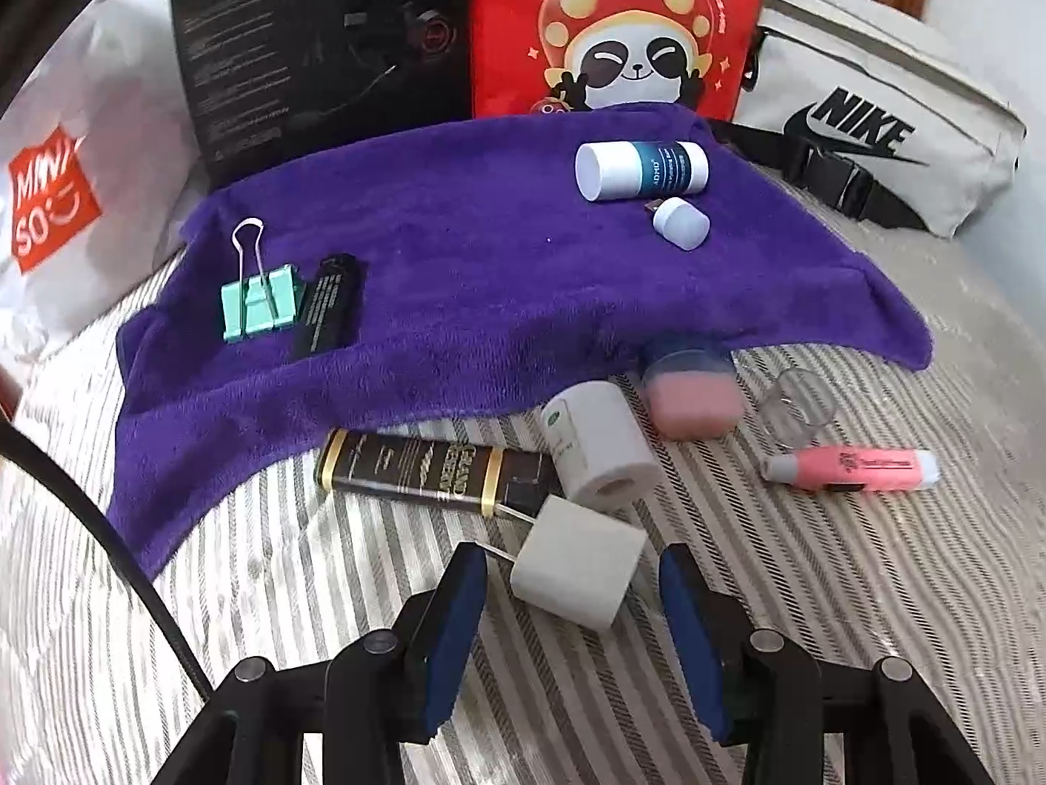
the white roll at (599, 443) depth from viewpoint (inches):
5
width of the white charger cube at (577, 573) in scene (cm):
3
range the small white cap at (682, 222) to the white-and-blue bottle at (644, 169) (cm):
5
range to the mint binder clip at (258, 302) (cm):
17
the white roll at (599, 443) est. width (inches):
1
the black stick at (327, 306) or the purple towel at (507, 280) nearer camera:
black stick
